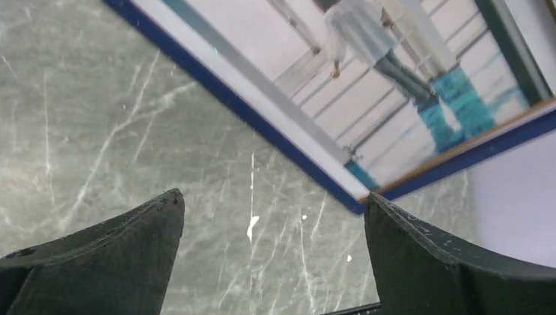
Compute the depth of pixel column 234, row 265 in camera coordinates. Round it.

38 cm

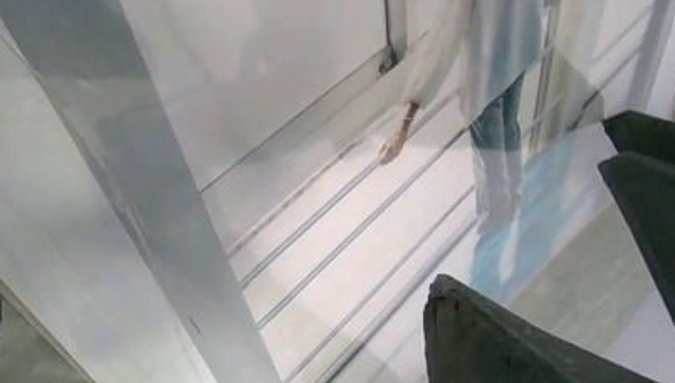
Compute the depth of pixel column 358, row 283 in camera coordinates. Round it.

25 cm

